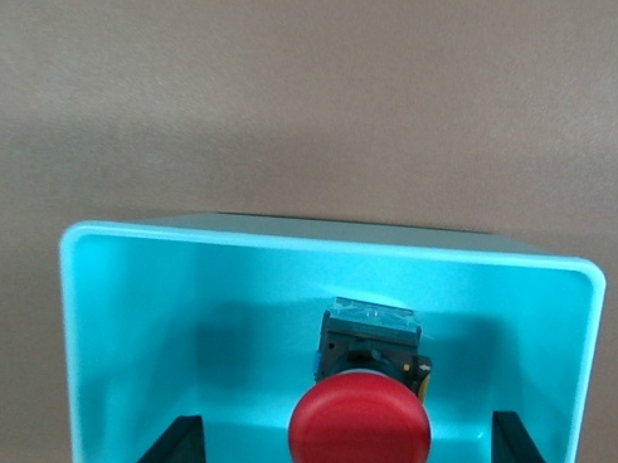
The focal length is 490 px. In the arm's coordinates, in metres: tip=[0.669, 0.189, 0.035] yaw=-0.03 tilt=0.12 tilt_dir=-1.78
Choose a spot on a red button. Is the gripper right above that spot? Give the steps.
Red button: at (359, 430)
Spot straight below the gripper: (350, 425)
Error right in the image ≈ 0.005 m
Error up in the image ≈ 0.021 m
Image right, in the arm's axes = (cos(yaw), sin(yaw)) = (cos(-0.03), sin(-0.03)) = (1.000, -0.030)
Image up, in the arm's axes = (-sin(yaw), cos(yaw)) = (0.030, 1.000)
Move = error right × image right + error up × image up = 0.005 × (1.000, -0.030) + 0.021 × (0.030, 1.000) = (0.006, 0.021) m
Target = tip + move = (0.669, 0.189) + (0.006, 0.021) = (0.675, 0.210) m
Distance to move = √(0.006² + 0.021²) = 0.022 m
Lined up (within 0.02 m)? 0.022 ≥ 0.02, so no
